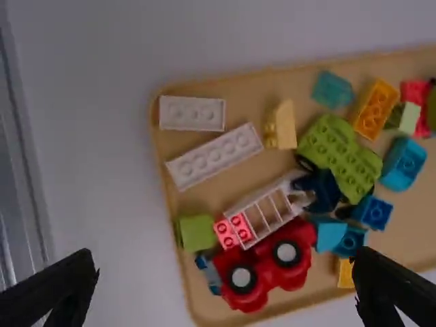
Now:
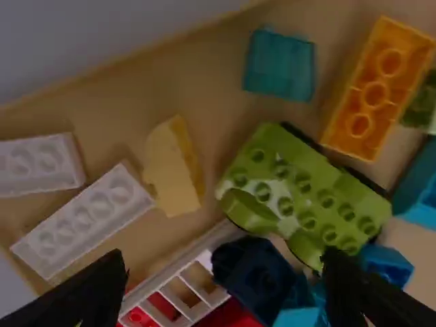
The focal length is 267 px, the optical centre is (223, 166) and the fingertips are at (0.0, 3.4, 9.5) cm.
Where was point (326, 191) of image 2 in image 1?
[352, 155]
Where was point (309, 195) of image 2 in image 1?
[344, 155]
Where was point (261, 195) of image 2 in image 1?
[322, 150]
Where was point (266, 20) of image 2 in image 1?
[329, 70]
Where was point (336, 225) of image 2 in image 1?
[355, 175]
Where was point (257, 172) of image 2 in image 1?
[321, 138]
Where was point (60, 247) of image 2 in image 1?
[196, 170]
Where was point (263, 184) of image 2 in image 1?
[323, 145]
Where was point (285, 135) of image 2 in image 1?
[336, 121]
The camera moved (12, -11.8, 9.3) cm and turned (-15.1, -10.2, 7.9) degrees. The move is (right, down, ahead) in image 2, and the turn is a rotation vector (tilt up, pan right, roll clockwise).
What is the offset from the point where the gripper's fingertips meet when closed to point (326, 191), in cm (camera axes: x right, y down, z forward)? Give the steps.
In image 1: (352, 155)
Lens distortion: small
Corrected for the turn = (352, 155) rotated by (15.1, 10.2, -7.9) degrees = (419, 51)
Parallax in y = 51 - 191 = -140 px
Pixels from centre = 51 - 166 = -115 px
Depth = (focal length * move down - pixels from centre * move ahead) / parallax = (267 * (-11.8) - (-115) * 9.3) / (-140) = (-3150.6 - (-1069.5)) / (-140) = -2081.1 / (-140) = 14.9 cm
Right of the camera = (x - centre x) * depth / focal length = (326 - 223) * 14.9 / 267 = 5.7 cm
Down from the camera = (y - centre y) * depth / focal length = (191 - 166) * 14.9 / 267 = 1.4 cm
Offset = (right, down, depth) - fingertips = (5.7, 1.4, 14.9) - (0.0, 3.4, 9.5) = (5.7, -2.0, 5.4) cm
Would closing now pinch that exact spot? no
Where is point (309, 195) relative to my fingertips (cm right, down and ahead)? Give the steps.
In image 1: (344, 155)
Lens distortion: small
Corrected for the turn = (344, 155) rotated by (15.1, 10.2, -7.9) degrees = (408, 53)
Parallax in y = 53 - 195 = -142 px
Pixels from centre = 53 - 166 = -113 px
Depth = (focal length * move down - pixels from centre * move ahead) / parallax = (267 * (-11.8) - (-113) * 9.3) / (-142) = (-3150.6 - (-1050.9)) / (-142) = -2099.7 / (-142) = 14.8 cm
Right of the camera = (x - centre x) * depth / focal length = (309 - 223) * 14.8 / 267 = 4.8 cm
Down from the camera = (y - centre y) * depth / focal length = (195 - 166) * 14.8 / 267 = 1.6 cm
Offset = (right, down, depth) - fingertips = (4.8, 1.6, 14.8) - (0.0, 3.4, 9.5) = (4.8, -1.8, 5.3) cm
Would closing now pinch that exact spot? no
